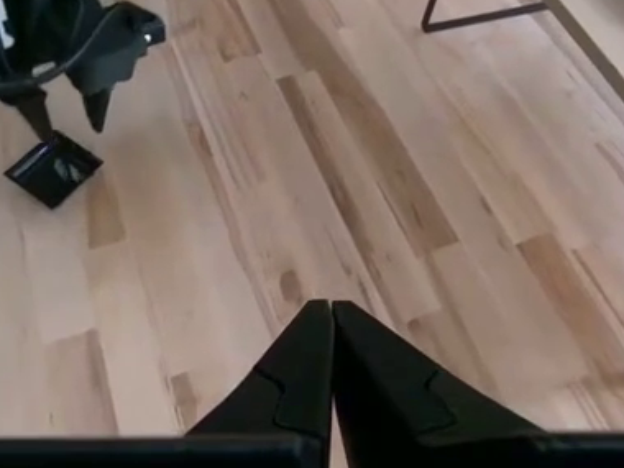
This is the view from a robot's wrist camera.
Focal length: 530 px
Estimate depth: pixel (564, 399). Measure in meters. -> approximately 0.41 meters
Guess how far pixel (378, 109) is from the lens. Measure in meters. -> approximately 0.54 meters
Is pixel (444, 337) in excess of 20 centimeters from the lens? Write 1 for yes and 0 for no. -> 1
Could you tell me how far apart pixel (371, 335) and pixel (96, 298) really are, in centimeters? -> approximately 38 centimeters
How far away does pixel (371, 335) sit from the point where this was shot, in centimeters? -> approximately 9 centimeters
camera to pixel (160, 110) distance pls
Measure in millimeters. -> approximately 519 millimeters
